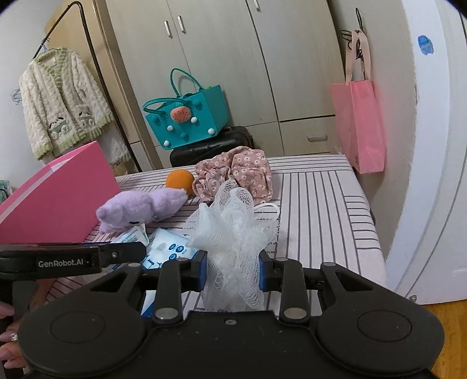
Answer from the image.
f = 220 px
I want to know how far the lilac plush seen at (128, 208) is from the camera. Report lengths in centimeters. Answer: roughly 20.1 cm
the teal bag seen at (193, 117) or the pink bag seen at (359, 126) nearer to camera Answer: the pink bag
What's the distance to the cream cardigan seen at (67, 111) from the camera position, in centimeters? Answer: roughly 89.0 cm
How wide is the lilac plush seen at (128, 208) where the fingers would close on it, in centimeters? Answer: roughly 3.5 cm
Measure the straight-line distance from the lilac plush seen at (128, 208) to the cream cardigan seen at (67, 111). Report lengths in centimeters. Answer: roughly 119.1 cm
